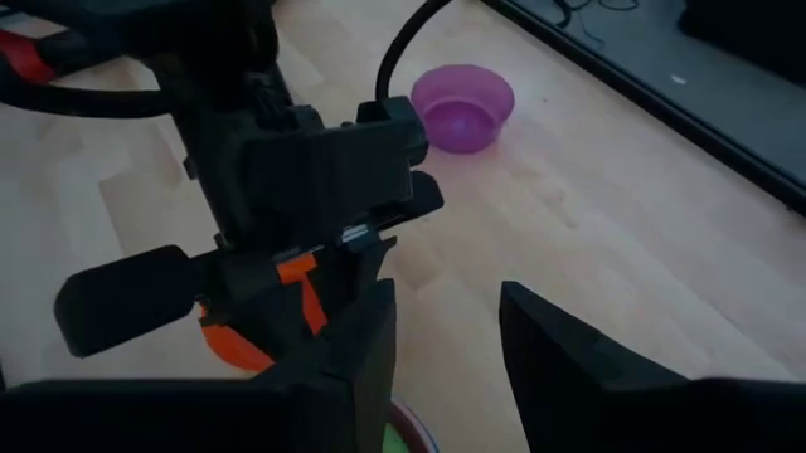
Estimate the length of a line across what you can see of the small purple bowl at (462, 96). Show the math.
True size ≈ 11.6 cm
Opposite edges: (448, 65), (485, 148)
Size in pixels = √((485 - 448)² + (148 - 65)²) = 91 px
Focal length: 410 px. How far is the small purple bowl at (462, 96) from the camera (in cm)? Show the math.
Distance from the camera = focal length × true size / size in pixels = 410 × 11.6 / 91 = 52.3 cm
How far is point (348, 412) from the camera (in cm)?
5.8
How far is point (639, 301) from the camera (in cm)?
38.1
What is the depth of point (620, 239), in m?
0.42
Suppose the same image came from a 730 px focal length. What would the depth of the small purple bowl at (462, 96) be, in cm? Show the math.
Distance from the camera = focal length × true size / size in pixels = 730 × 11.6 / 91 = 93.1 cm
